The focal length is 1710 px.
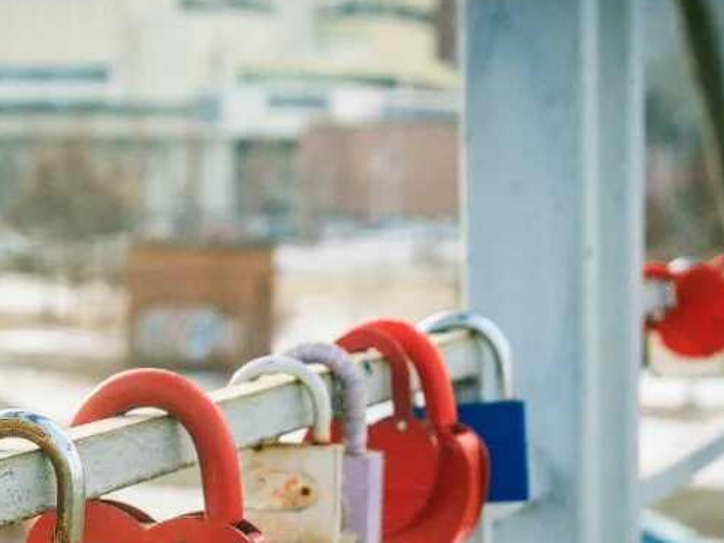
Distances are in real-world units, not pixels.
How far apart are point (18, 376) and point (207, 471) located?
107 ft

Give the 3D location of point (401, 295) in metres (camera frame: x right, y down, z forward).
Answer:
(0.78, 0.48, 34.38)

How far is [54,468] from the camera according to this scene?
0.54m

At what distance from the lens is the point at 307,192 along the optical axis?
4499cm

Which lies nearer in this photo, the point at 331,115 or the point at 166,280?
the point at 166,280

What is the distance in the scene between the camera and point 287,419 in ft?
2.37

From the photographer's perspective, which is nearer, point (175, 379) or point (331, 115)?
point (175, 379)

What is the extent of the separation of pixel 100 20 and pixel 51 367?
20.7 meters

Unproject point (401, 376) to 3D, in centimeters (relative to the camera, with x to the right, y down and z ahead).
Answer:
(2, 5, 85)

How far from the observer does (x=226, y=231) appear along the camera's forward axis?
45016 mm

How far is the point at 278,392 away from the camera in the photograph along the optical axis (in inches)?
28.2

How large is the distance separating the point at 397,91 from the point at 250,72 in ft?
14.0

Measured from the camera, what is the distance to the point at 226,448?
0.62 metres

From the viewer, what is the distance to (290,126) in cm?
4740

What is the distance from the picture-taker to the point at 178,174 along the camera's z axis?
47.2 m

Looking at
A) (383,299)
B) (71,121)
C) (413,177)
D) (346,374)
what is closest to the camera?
(346,374)

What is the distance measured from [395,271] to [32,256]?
9.91 metres

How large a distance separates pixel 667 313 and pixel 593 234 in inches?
15.3

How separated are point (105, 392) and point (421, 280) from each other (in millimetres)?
35690

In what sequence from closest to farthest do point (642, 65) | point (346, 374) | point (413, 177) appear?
1. point (346, 374)
2. point (642, 65)
3. point (413, 177)

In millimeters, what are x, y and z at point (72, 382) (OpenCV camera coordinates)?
(-5389, 2056, 31595)

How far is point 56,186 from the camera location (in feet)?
137

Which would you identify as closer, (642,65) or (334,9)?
(642,65)
